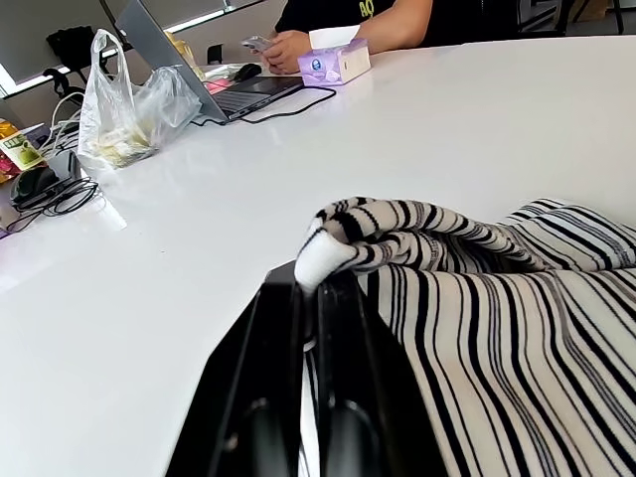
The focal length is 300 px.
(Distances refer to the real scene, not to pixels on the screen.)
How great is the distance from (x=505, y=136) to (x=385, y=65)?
46.2 cm

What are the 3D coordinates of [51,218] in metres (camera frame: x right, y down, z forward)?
(-0.446, -0.061, 0.499)

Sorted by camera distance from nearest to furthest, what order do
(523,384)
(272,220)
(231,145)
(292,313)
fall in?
1. (292,313)
2. (523,384)
3. (272,220)
4. (231,145)

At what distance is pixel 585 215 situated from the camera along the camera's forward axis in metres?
0.183

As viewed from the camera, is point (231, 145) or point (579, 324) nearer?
point (579, 324)

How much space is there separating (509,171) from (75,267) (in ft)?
1.533

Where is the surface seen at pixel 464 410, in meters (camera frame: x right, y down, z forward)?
(0.059, 0.064, 0.123)

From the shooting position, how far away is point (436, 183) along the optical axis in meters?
0.285

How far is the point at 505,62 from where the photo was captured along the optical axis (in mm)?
488

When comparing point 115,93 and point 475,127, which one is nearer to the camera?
point 475,127

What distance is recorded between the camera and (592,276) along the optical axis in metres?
0.151

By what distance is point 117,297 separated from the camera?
0.284 meters

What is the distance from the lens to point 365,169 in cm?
34.4

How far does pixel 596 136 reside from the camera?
0.901 feet

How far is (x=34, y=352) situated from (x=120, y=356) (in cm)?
10.0

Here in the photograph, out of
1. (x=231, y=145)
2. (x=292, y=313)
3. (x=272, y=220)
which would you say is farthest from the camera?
(x=231, y=145)

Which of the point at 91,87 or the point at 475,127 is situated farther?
the point at 91,87

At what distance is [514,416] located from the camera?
0.397ft

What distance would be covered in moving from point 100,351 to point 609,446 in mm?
307

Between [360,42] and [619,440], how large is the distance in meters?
0.728

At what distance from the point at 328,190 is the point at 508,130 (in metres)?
0.202

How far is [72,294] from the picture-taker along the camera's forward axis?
0.307 m

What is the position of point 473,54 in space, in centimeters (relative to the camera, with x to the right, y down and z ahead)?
(28.9, -37.7, 56.6)
